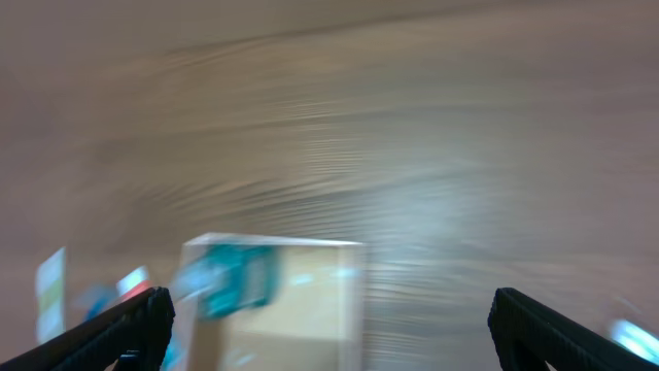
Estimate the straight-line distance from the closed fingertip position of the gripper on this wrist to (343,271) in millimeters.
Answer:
358

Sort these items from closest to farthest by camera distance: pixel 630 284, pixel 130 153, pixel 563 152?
1. pixel 630 284
2. pixel 563 152
3. pixel 130 153

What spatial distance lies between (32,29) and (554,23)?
3.025ft

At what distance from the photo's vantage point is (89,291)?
0.512 m

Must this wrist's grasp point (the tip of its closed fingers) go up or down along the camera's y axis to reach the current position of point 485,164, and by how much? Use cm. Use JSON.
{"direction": "up", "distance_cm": 6.1}

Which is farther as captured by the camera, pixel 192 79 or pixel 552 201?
pixel 192 79

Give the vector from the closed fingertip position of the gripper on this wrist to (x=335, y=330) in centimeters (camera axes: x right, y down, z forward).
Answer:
(1.1, 15.2, 33.1)

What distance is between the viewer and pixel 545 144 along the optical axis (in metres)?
0.434

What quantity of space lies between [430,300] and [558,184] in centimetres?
21.7

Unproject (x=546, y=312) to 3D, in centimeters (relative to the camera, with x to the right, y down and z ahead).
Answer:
(5.0, 2.9, 7.5)

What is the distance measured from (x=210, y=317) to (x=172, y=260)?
0.106m

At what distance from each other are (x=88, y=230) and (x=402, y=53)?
0.577 m

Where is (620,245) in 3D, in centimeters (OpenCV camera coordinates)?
(34.5, 7.2, 38.8)

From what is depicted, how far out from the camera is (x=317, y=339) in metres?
0.427

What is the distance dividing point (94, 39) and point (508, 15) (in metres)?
0.722

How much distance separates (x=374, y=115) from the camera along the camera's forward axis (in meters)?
0.493

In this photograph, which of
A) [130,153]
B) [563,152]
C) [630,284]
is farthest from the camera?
[130,153]

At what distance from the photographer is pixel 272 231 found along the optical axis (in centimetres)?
47.8

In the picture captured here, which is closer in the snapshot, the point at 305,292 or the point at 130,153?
the point at 305,292

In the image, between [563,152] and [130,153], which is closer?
[563,152]

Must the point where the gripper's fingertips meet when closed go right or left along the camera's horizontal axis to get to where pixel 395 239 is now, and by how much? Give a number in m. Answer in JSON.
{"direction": "right", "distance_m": 0.092}

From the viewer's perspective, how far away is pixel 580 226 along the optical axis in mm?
402

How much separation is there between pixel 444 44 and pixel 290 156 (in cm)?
28.5

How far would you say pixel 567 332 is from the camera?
0.066 metres

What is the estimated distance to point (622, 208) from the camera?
397mm

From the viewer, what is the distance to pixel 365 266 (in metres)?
0.440

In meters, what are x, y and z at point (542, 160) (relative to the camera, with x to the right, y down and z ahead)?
(0.280, -0.031, 0.430)
